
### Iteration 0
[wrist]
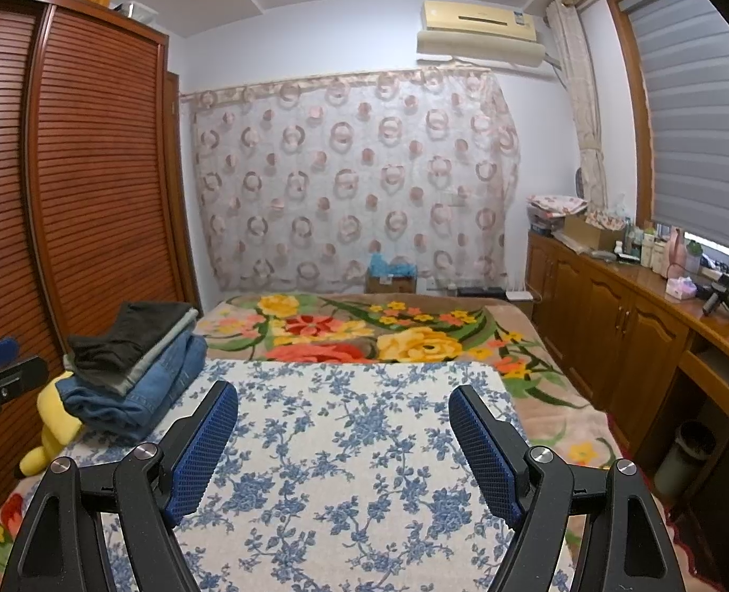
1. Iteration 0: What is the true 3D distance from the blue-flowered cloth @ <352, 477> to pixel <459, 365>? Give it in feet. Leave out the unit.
1.0
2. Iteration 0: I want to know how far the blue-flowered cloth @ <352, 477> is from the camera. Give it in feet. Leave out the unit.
1.1

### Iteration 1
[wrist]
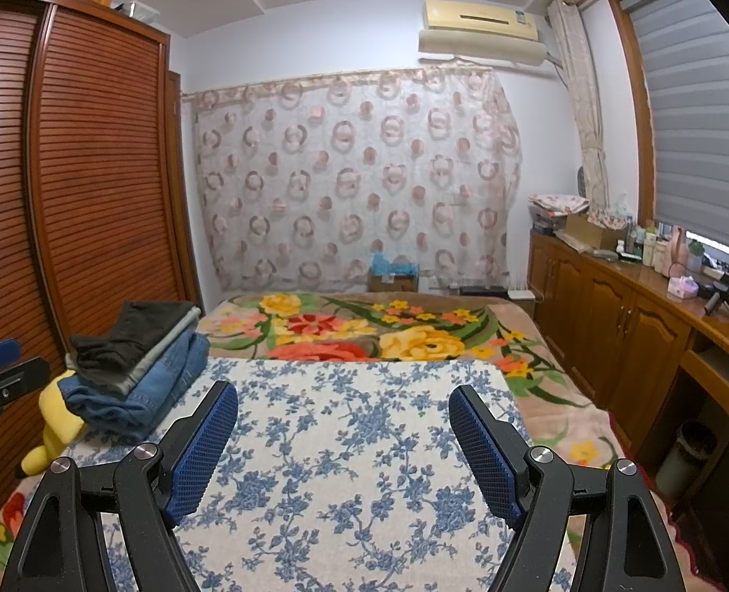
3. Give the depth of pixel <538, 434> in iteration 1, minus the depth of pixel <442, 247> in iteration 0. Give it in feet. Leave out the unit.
-4.9
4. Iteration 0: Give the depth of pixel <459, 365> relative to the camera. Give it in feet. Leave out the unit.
1.8
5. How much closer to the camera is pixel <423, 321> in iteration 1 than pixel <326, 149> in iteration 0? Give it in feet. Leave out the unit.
2.2
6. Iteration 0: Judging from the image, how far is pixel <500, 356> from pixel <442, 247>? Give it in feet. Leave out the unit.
4.0
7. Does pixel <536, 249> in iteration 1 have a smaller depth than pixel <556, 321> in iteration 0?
No
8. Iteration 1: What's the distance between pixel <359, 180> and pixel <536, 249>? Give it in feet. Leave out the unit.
4.2
